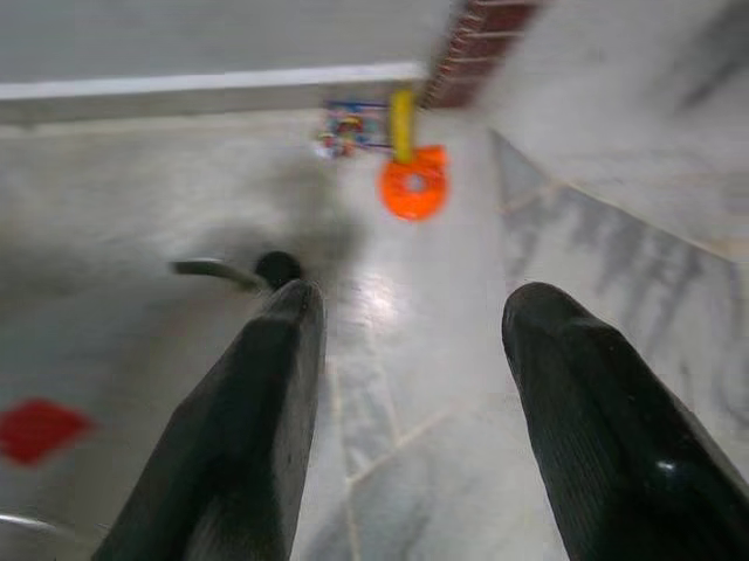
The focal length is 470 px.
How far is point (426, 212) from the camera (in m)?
0.629
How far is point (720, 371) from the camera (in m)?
0.679
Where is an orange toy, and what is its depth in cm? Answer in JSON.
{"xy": [414, 187], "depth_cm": 61.6}
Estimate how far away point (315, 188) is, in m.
0.627
